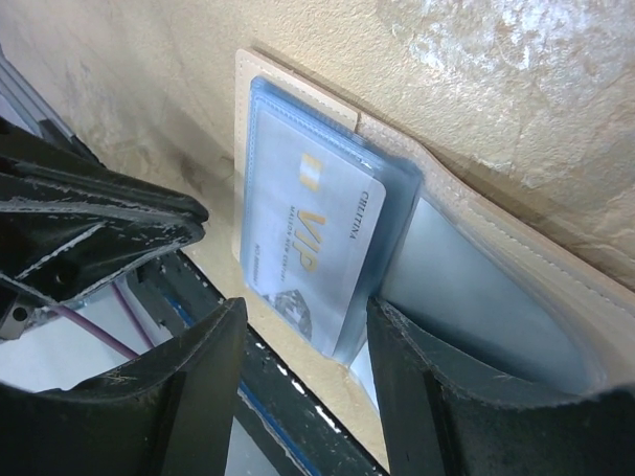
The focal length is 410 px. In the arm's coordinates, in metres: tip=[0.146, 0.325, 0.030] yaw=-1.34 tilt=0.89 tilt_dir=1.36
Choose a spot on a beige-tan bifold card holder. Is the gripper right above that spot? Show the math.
Beige-tan bifold card holder: pixel (484, 282)
Spot straight below the gripper: (319, 298)
Gap right in the picture ≈ 0.052 m
Gap up in the picture ≈ 0.028 m
Picture right, in the arm's axes = (cos(yaw), sin(yaw)) = (cos(-1.34), sin(-1.34)) = (0.229, -0.973)
Picture up, in the arm's axes = (-sin(yaw), cos(yaw)) = (0.973, 0.229)
Move = gap right · picture right + gap up · picture up = 0.052 · (0.229, -0.973) + 0.028 · (0.973, 0.229) = (0.039, -0.044) m
Target = tip + move = (0.146, 0.325) + (0.039, -0.044) = (0.185, 0.281) m
Distance to move = √(0.039² + (-0.044)²) = 0.059 m
Lined up (within 0.02 m)? 0.059 ≥ 0.02, so no
